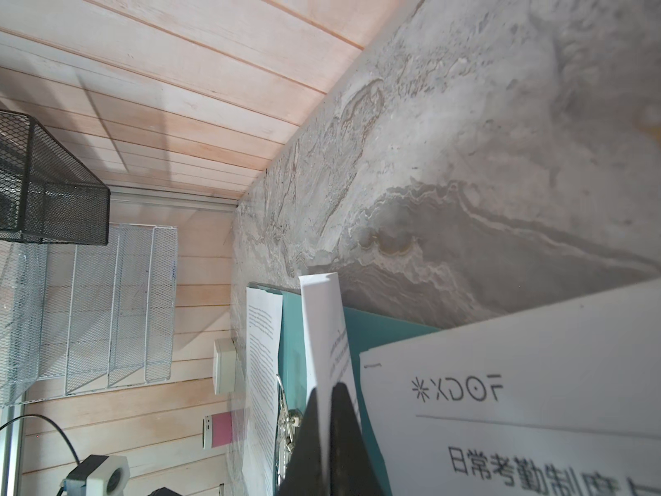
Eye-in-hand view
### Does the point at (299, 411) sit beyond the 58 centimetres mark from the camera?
no

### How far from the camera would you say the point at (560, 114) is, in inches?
about 4 inches

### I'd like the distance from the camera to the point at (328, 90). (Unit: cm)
about 29 centimetres

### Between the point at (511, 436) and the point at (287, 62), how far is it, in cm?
about 29 centimetres

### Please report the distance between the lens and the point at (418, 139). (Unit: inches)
about 6 inches

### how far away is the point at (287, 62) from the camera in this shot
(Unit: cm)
about 25 centimetres

